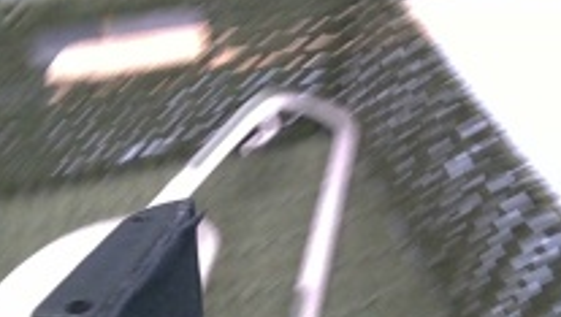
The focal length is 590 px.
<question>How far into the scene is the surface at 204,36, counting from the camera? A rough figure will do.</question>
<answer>32cm</answer>
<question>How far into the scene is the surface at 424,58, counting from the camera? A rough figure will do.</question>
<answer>27cm</answer>
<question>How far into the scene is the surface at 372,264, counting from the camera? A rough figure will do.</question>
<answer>31cm</answer>
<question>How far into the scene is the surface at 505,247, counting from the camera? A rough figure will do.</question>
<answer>23cm</answer>
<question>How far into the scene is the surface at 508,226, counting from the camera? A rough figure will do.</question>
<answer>23cm</answer>
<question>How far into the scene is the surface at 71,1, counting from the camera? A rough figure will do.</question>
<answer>29cm</answer>
